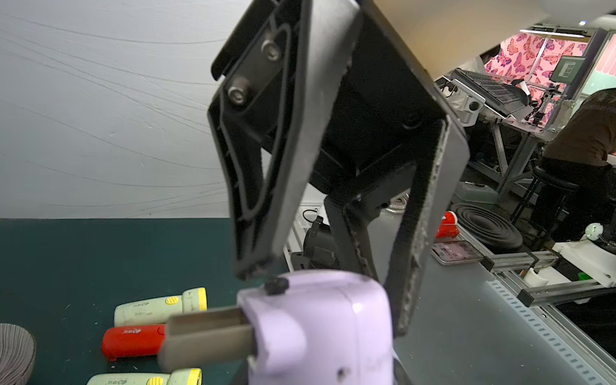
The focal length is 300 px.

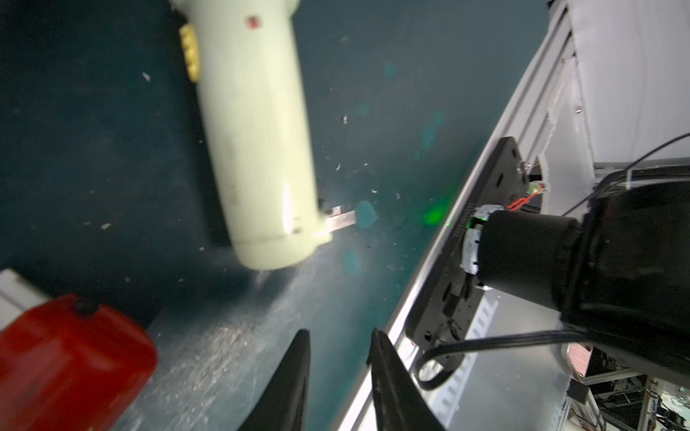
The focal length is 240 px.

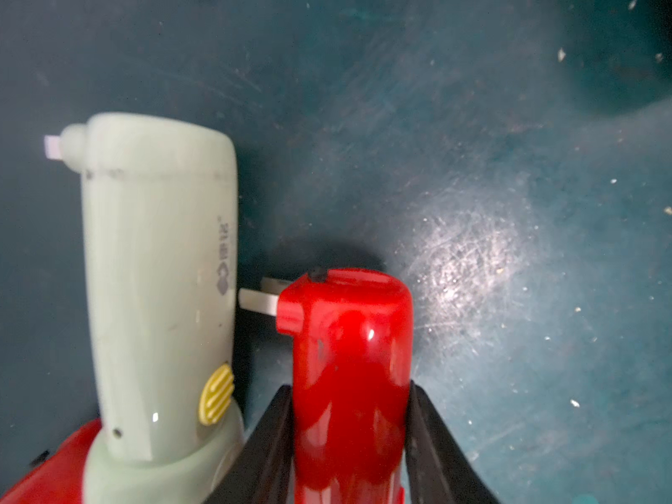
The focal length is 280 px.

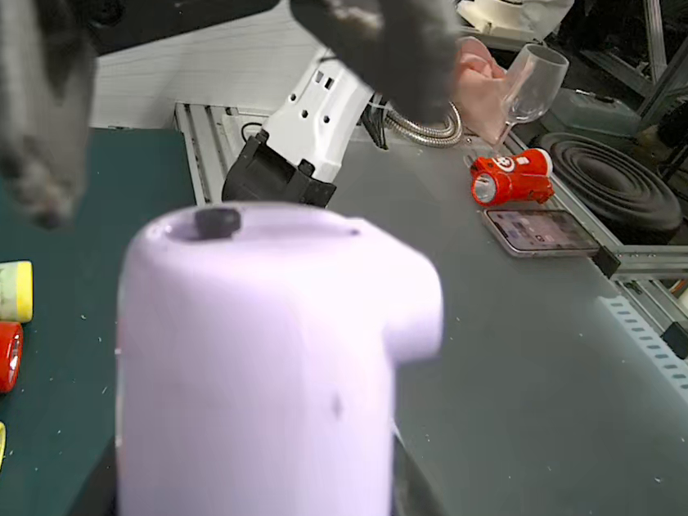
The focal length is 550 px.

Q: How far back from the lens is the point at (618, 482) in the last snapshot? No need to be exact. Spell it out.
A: Five hundred forty-six millimetres
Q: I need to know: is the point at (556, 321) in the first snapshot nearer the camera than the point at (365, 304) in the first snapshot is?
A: No
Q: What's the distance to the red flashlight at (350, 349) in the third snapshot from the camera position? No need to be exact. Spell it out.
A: Seventy-four millimetres
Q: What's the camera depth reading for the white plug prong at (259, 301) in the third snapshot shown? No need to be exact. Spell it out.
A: One hundred one millimetres
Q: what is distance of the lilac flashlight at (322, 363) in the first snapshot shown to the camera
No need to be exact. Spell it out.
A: Sixty-four millimetres
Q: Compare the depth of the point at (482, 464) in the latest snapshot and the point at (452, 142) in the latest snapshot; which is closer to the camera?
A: The point at (482, 464) in the latest snapshot
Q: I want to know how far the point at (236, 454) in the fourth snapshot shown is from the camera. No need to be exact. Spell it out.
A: Sixty-seven millimetres
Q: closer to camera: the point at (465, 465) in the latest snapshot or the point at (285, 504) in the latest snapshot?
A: The point at (285, 504) in the latest snapshot
